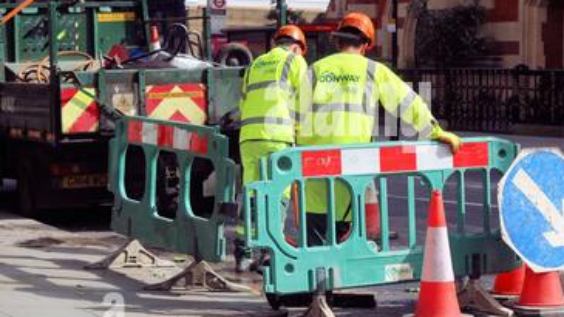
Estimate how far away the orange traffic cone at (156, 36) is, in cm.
1801.6
